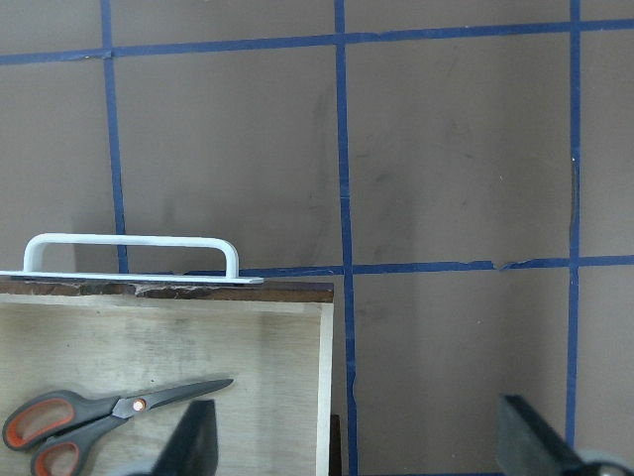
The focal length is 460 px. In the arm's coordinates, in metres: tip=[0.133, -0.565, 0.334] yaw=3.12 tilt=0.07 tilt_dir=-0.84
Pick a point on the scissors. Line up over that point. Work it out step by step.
Scissors: pixel (60, 416)
Where the gripper would land: (345, 278)
Offset right in the picture ≈ -0.236 m
Offset up in the picture ≈ -0.095 m
Picture right, in the arm's axes = (cos(yaw), sin(yaw)) = (cos(3.12), sin(3.12)) = (-1.000, 0.022)
Picture up, in the arm's axes = (-sin(yaw), cos(yaw)) = (-0.022, -1.000)
Move = offset right × picture right + offset up × picture up = -0.236 × (-1.000, 0.022) + (-0.095) × (-0.022, -1.000) = (0.238, 0.090) m
New position = tip + move = (0.133, -0.565) + (0.238, 0.090) = (0.371, -0.475) m
Length of the move = √(0.238² + 0.090²) = 0.254 m
Lined up already (within 0.02 m)? 0.254 ≥ 0.02, so no
